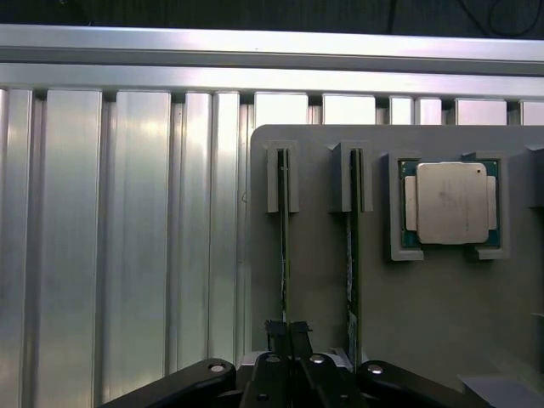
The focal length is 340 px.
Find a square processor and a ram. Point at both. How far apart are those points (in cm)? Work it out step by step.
Square processor: pixel (450, 201), depth ≈ 17.3 cm
Ram: pixel (284, 255), depth ≈ 17.3 cm
Gap across the image ≈ 9.1 cm
Depth gap = 17.3 − 17.3 = 0.0 cm
Straight-line distance = √(gap across the image² + depth gap²) = √(9.1² + 0.0²) = 9.1 cm
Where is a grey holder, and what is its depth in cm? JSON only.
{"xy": [323, 288], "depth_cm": 18.3}
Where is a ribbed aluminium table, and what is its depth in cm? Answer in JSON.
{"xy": [127, 237], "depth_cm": 19.1}
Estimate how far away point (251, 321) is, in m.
0.188
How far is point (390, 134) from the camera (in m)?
0.189
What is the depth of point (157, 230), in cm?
19.2
